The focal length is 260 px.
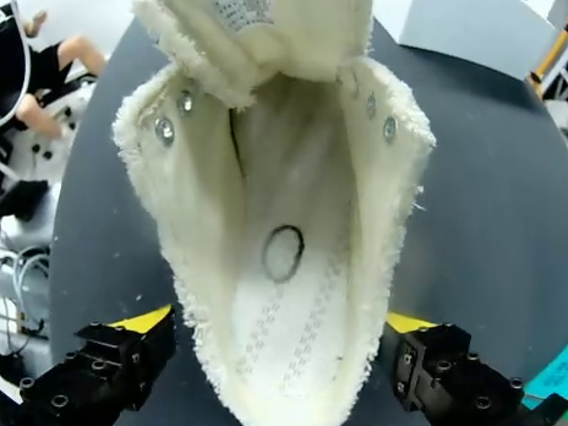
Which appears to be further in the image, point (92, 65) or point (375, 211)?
point (92, 65)

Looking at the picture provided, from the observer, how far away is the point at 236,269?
13.8 cm

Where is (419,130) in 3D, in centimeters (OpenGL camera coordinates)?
(3.8, 2.3, -6.3)

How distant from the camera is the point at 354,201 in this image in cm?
15.3

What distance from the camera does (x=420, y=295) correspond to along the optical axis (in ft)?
0.471

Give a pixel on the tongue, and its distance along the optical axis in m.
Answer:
(263, 5), 0.084 m

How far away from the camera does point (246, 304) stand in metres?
0.134

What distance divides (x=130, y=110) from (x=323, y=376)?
147 mm

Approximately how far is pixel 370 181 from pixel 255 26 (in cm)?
8.5

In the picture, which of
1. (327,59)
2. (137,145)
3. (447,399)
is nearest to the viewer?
(447,399)

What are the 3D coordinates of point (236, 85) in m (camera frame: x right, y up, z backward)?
(-0.020, 0.056, -0.102)

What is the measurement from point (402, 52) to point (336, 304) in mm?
281

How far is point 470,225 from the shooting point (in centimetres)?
16.2

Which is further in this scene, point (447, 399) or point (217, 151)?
point (217, 151)

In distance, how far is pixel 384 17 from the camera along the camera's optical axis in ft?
0.815

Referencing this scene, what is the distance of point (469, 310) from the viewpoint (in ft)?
0.456

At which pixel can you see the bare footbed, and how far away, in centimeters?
(280,300), 13.5 centimeters

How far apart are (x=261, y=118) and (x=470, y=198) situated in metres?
0.175

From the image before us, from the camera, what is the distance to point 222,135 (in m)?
0.125
